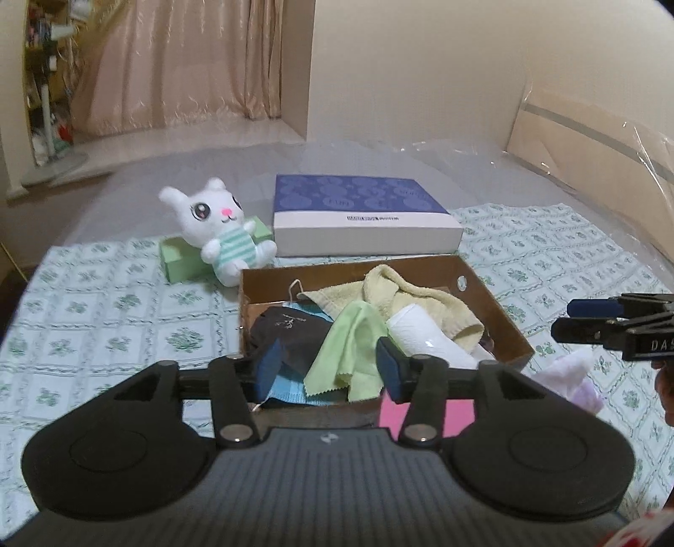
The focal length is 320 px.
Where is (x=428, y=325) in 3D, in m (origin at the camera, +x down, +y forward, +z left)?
(0.070, 0.356, -0.118)

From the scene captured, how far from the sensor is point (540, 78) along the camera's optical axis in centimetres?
130.6

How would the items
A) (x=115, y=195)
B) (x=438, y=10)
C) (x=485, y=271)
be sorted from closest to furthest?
(x=485, y=271), (x=115, y=195), (x=438, y=10)

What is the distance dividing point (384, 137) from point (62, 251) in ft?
4.325

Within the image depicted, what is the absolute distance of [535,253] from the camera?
2.013ft

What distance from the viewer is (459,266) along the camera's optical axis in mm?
469

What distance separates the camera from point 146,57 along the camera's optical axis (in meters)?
1.325

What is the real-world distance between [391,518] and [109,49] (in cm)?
221.9

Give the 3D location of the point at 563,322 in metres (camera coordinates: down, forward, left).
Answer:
(0.040, 0.176, -0.168)

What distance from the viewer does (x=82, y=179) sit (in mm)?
977

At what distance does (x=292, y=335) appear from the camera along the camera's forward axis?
34.1 cm

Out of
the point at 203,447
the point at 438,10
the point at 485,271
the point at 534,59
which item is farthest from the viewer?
the point at 534,59

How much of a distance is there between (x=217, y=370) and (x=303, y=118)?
136.8 cm

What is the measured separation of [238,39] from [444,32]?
1164 mm

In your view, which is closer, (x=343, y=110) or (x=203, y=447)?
(x=203, y=447)

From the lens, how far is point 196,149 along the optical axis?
116.8 cm

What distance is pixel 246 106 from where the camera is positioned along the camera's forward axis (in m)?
1.696

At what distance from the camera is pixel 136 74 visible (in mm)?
1363

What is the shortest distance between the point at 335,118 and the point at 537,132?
1.155 meters

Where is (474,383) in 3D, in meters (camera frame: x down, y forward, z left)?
(0.035, 0.083, -0.044)

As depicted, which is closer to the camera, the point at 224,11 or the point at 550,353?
the point at 550,353

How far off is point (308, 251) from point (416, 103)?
1.145 meters

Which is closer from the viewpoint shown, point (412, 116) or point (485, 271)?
point (485, 271)
